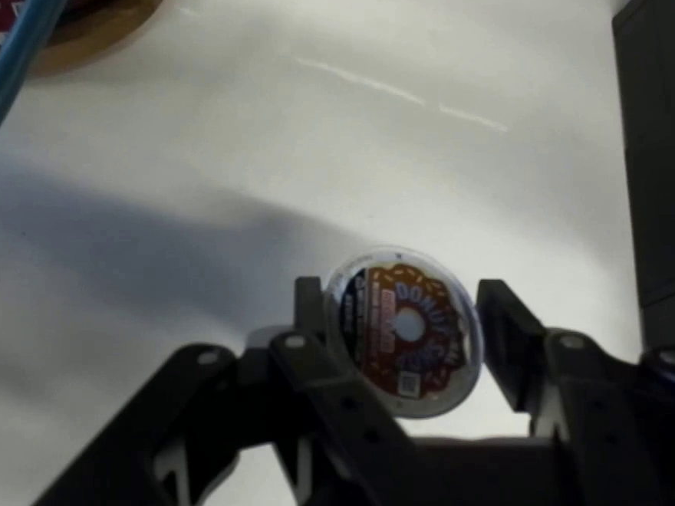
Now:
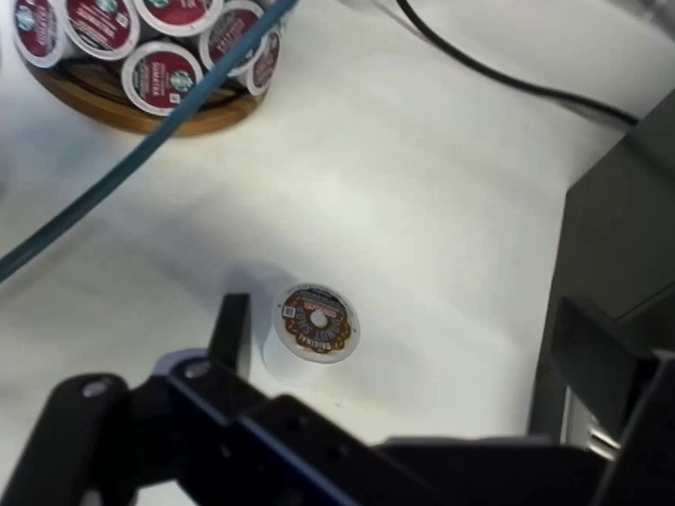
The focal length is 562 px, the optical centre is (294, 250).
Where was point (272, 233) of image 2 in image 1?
[241, 195]
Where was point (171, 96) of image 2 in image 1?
[14, 8]
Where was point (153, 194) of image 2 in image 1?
[38, 180]
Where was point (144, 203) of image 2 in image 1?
[28, 200]
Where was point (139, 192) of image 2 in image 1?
[15, 182]
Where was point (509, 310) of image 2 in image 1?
[585, 220]
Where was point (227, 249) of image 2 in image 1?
[179, 242]
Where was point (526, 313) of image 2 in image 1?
[607, 218]
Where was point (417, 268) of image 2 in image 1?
[455, 192]
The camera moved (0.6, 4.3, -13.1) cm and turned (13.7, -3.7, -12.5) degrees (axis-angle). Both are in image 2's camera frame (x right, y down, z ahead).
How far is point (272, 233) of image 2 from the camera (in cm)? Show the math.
In image 1: (241, 195)
Lens distortion: small
Without the rotation = (241, 195) rotated by (-13.7, 3.7, 12.5) degrees = (276, 323)
Shift in y = 323 - 233 = 90 px
Pixels from centre = 323 - 250 = 73 px
Depth = (focal length * move down - pixels from centre * move ahead) / shift = (562 * 4.3 - 73 * (-13.1)) / 90 = (2416.6 - (-956.3)) / 90 = 3372.9 / 90 = 37.5 cm
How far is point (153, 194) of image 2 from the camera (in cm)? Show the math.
In image 1: (38, 180)
Lens distortion: small
Without the rotation = (38, 180) rotated by (-13.7, 3.7, 12.5) degrees = (89, 266)
Shift in y = 266 - 194 = 72 px
Pixels from centre = 266 - 250 = 16 px
Depth = (focal length * move down - pixels from centre * move ahead) / shift = (562 * 4.3 - 16 * (-13.1)) / 72 = (2416.6 - (-209.6)) / 72 = 2626.2 / 72 = 36.5 cm
